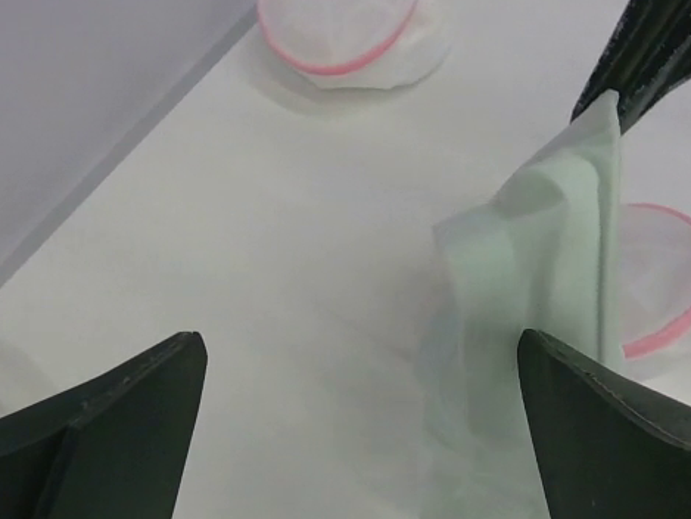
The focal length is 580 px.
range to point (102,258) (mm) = 532
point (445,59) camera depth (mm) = 607
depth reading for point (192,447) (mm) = 444
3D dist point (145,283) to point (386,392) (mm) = 236
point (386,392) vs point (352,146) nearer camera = point (386,392)
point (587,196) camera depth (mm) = 142
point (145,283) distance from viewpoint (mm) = 516
